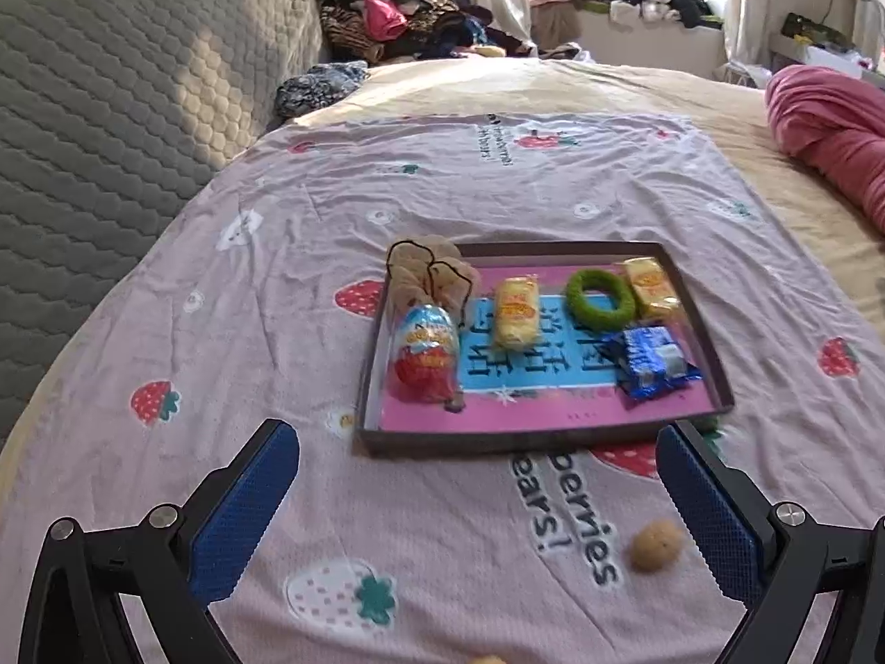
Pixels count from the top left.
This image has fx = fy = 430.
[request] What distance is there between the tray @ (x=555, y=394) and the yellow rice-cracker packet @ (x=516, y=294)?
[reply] 0.103 m
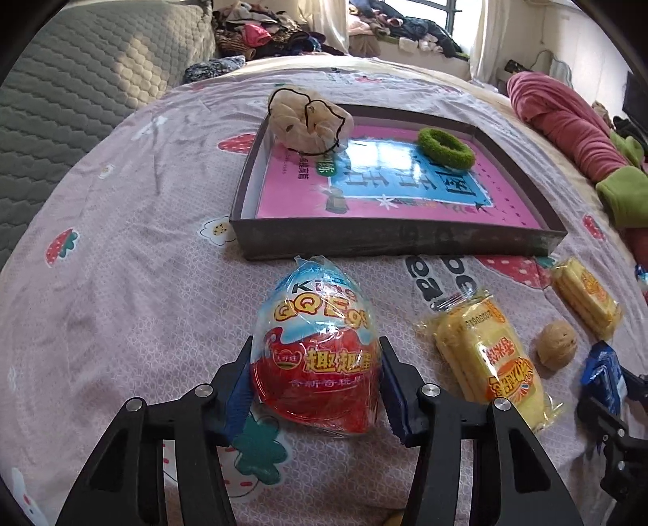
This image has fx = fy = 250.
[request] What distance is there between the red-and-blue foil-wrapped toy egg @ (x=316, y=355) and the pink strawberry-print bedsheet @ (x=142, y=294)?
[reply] 0.134 m
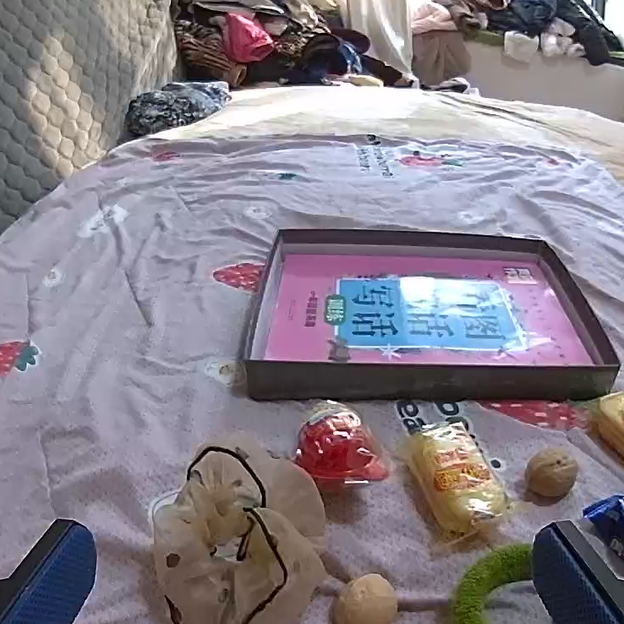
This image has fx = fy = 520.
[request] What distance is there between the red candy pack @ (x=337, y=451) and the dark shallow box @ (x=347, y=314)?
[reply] 0.213 m
